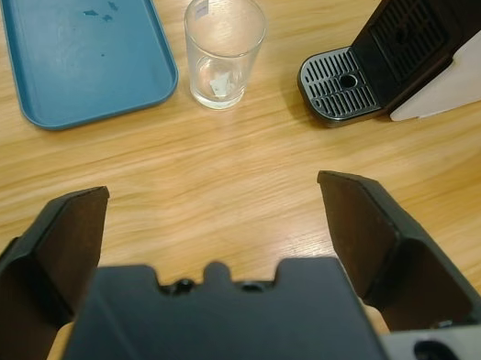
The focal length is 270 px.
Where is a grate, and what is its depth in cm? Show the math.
Position in the image: (408, 33)
Edges: (381, 52), (428, 9)
Apparent span = sqrt((428 - 381)^2 + (52 - 9)^2) = 64 px
Real span ≈ 5.4 cm
Depth = focal length * real span / apparent span = 270 * 5.4 / 64 = 22.8 cm
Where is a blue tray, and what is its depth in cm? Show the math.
Position in the image: (89, 49)
Edges: (10, 54), (161, 24)
Apparent span = sqrt((161 - 10)^2 + (54 - 24)^2) = 154 px
Real span ≈ 17.1 cm
Depth = focal length * real span / apparent span = 270 * 17.1 / 154 = 30.0 cm
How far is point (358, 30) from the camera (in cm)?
34.7
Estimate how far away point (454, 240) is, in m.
0.29
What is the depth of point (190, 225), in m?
0.28
